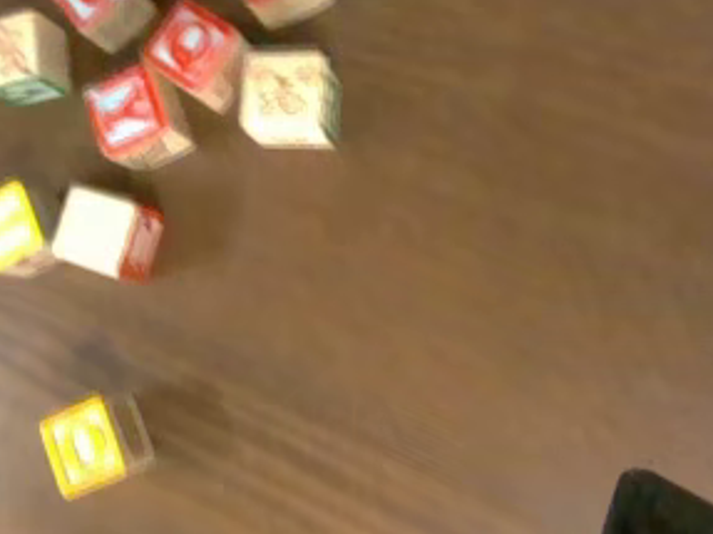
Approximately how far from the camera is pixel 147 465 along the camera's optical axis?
0.33 m

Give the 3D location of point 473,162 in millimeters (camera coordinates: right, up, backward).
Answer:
(44, 41, -327)

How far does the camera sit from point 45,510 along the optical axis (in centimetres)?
33.6

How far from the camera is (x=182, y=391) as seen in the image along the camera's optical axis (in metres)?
0.33

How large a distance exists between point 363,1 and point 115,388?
196mm

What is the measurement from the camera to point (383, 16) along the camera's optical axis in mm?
338

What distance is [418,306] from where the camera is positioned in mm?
324

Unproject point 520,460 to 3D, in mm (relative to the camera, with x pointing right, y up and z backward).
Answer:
(58, -70, -314)

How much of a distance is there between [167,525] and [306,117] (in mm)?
174

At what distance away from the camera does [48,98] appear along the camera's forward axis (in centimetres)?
35.3

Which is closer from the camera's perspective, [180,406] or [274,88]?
[274,88]

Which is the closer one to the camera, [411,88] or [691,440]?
[691,440]

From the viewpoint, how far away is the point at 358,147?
334 mm

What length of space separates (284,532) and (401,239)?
0.12 meters

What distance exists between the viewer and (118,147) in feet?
1.04

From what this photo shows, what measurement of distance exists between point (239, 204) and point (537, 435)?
0.15 metres

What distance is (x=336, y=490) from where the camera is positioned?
0.32m

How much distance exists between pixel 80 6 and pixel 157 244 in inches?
4.23

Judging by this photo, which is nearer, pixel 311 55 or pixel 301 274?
pixel 311 55

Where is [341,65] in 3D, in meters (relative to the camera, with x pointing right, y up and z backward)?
(-0.007, 0.085, -0.338)

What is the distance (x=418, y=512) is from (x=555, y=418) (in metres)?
0.06
